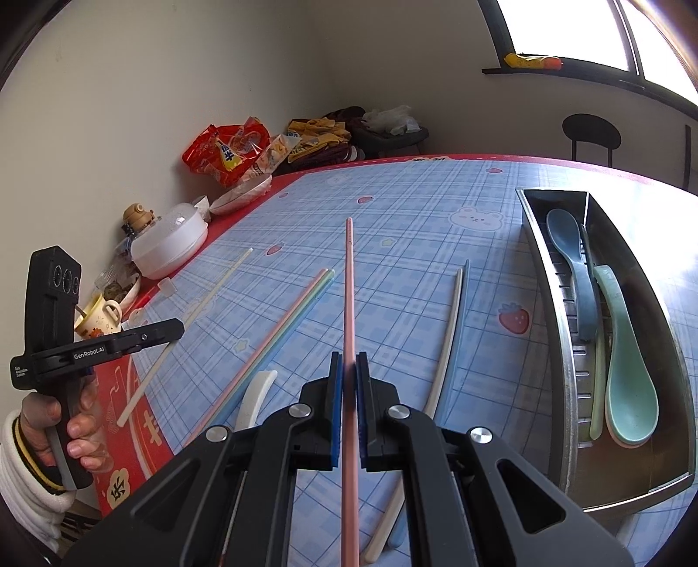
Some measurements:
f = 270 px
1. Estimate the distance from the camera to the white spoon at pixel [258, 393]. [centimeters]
17.4
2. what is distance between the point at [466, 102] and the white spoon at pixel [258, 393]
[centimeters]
125.5
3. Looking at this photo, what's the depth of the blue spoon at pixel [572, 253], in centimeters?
16.9
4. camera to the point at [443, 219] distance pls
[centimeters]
29.7
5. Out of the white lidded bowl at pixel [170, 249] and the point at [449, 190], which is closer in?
point at [449, 190]
